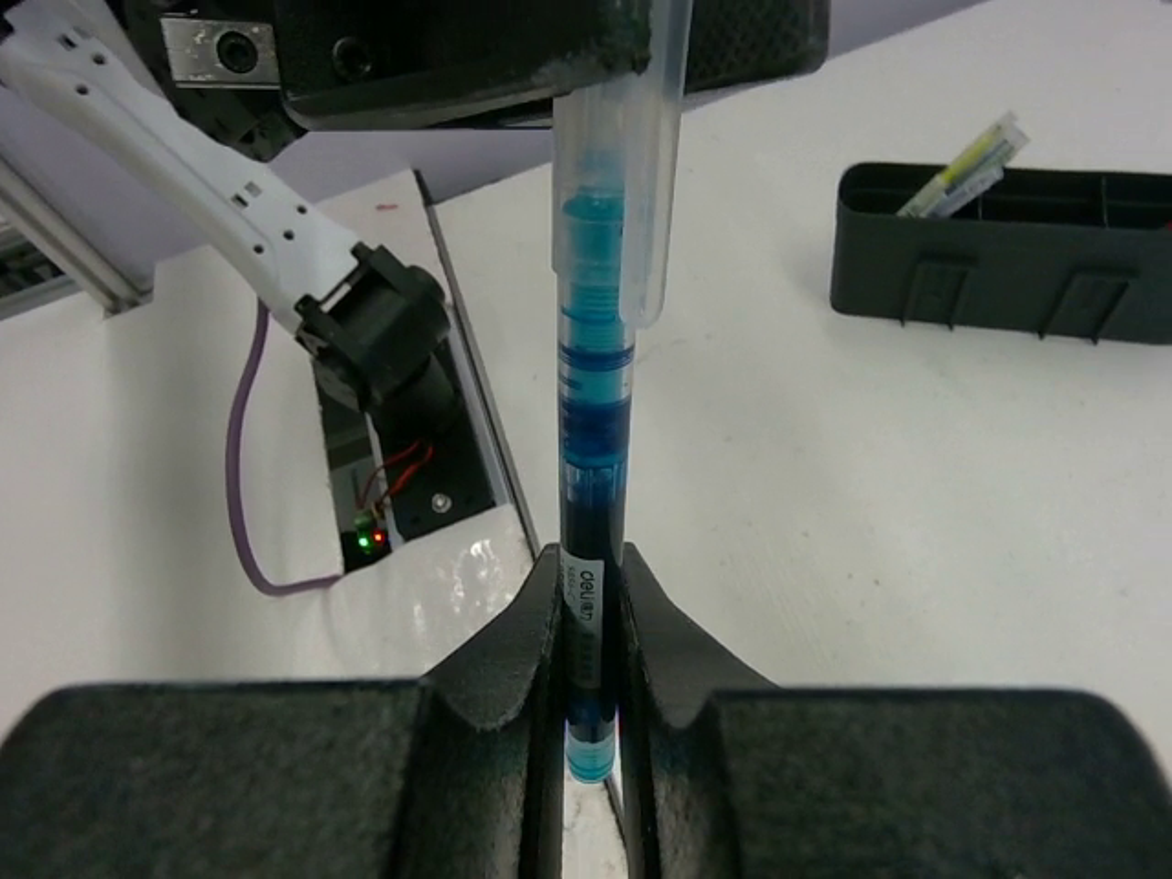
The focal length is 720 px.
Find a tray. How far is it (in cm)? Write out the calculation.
Location: (1026, 275)
Opposite edges: (1000, 328), (1006, 171)
Size in pixels = sqrt((1006 - 1000)^2 + (328 - 171)^2) = 157 px
Actual size: about 10.5 cm
Distance = focal length * actual size / size in pixels = 720 * 10.5 / 157 = 48.2 cm
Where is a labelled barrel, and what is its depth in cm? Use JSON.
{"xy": [596, 385], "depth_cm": 9.0}
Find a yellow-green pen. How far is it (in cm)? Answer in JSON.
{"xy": [971, 156], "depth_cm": 44.4}
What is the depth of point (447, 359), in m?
0.569
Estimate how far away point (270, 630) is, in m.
0.481
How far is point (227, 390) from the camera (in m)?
0.598
